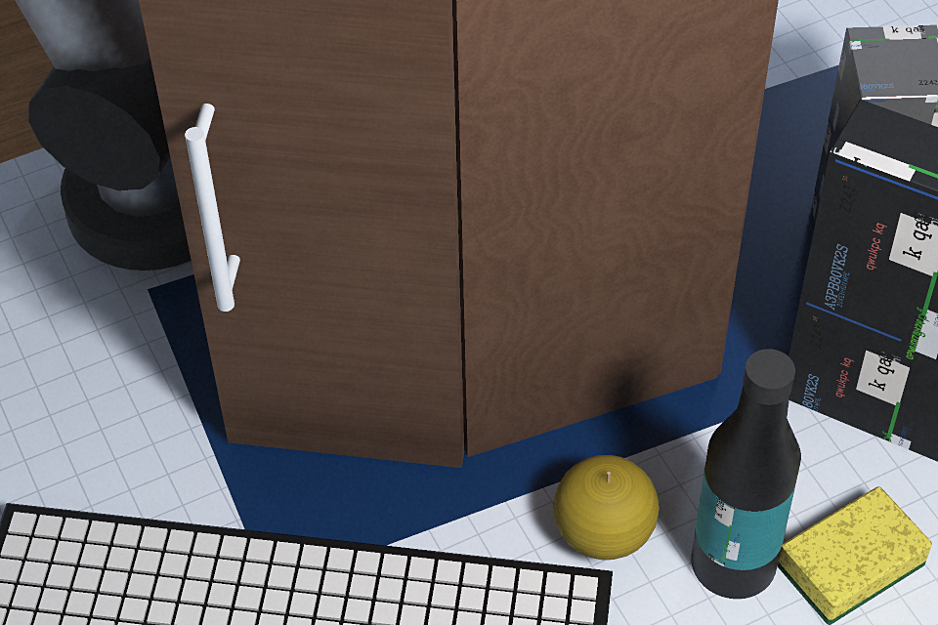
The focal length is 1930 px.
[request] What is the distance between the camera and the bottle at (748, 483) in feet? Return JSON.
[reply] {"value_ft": 4.0}
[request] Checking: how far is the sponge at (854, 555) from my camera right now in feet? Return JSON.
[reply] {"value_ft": 4.3}
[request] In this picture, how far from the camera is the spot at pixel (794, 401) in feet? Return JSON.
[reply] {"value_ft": 4.7}
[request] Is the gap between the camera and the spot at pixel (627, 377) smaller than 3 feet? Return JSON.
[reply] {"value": false}
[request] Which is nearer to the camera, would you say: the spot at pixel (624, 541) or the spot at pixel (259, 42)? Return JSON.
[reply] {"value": "spot at pixel (259, 42)"}
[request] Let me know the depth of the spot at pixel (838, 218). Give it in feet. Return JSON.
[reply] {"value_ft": 4.1}
